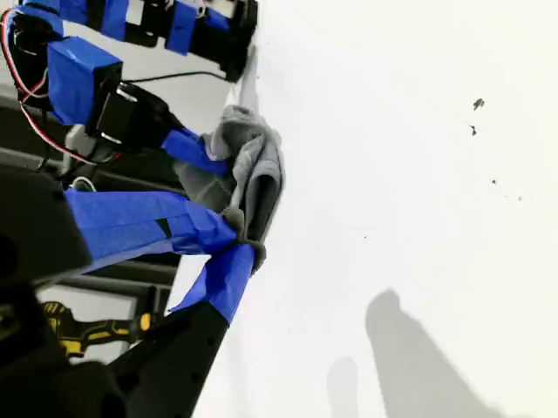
Estimate how far from the lens pixel (435, 307) is. Use centimetres. No need to be exact.

Somewhere near 12 centimeters.

What's the extra depth of pixel (257, 231) beyond pixel (507, 75) in centimetres? No need to be exact.

About 19 centimeters further away.

Under 10 centimeters from the camera, pixel (363, 43)? Reply YES or NO.

NO

What's the camera's distance to pixel (488, 144) in centimetres? No need to be exact.

About 12 centimeters from the camera.

Calculate the distance from pixel (438, 179) to pixel (488, 144). Use centimetres. No need to be exact.

Best guess: 2 centimeters.

